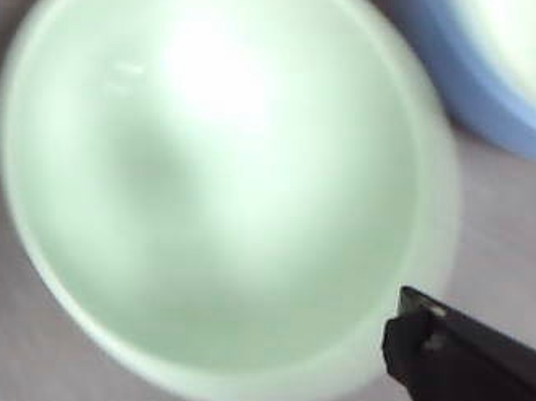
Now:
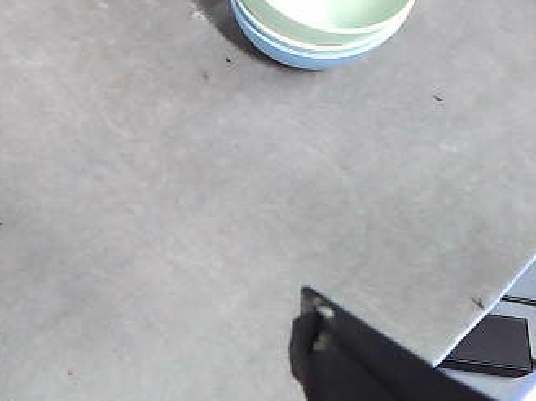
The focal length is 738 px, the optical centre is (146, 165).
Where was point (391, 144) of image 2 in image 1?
out of view
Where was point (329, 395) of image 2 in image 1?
on the gripper
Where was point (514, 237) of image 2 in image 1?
out of view
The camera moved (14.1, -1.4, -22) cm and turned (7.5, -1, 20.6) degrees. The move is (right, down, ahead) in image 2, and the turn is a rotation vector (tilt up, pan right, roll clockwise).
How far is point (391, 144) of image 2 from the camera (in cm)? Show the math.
Match in image 1: out of view, so can't triangulate
Depth by eye ~ 55.6 cm
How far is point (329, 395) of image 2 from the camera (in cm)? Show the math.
Match in image 1: it moves with the camera, so can't triangulate
Depth by eye ~ 11.2 cm
